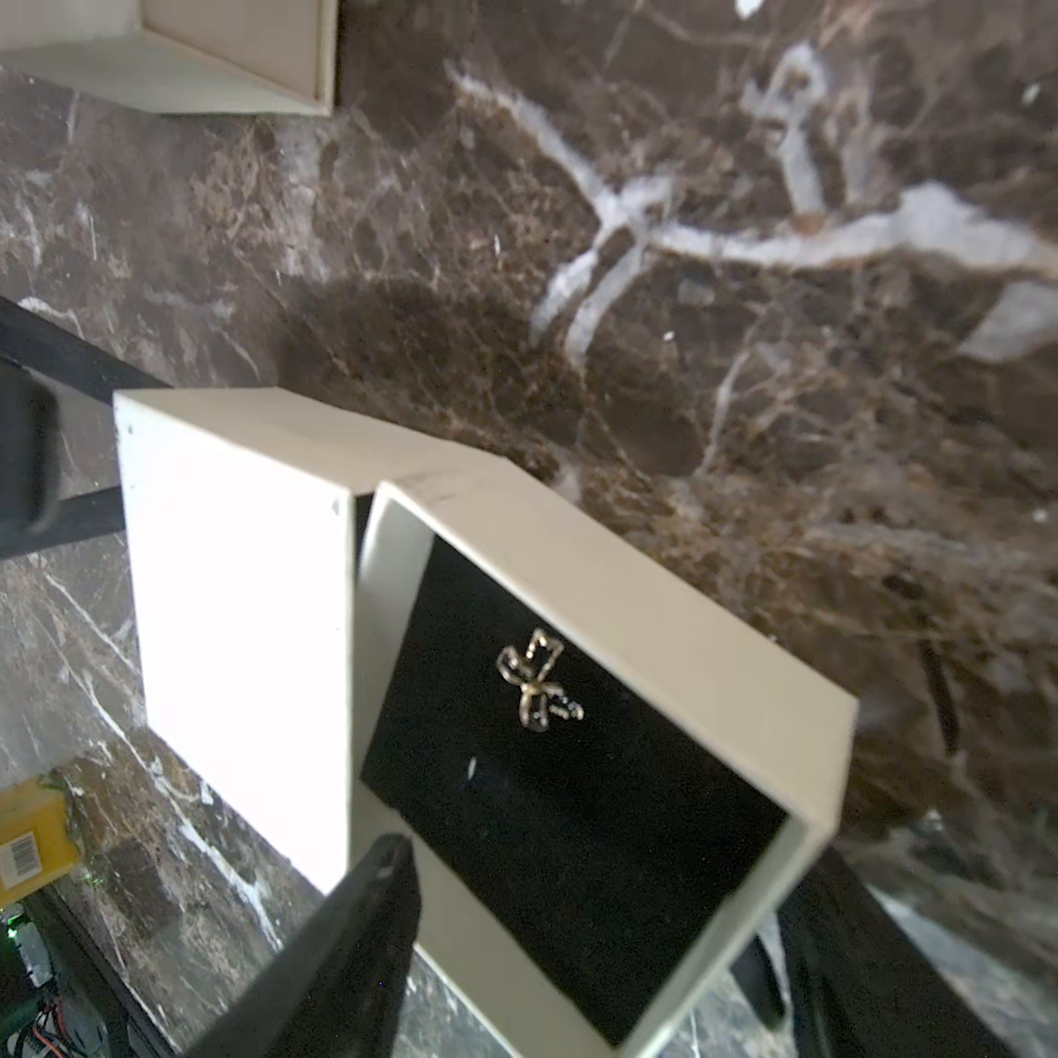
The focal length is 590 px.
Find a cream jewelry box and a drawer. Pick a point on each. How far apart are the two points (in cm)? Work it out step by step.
Cream jewelry box: at (237, 642), depth ≈ 11.7 cm
Drawer: at (622, 571), depth ≈ 10.0 cm
Offset in the image plane ≈ 7.7 cm
Depth offset = 11.7 - 10.0 = 1.7 cm
Straight-line distance = √(offset in the image plane² + depth offset²) = √(7.7² + 1.7²) = 7.9 cm
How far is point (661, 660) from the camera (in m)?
0.08
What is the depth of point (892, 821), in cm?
9.4
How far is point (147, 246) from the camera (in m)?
0.18
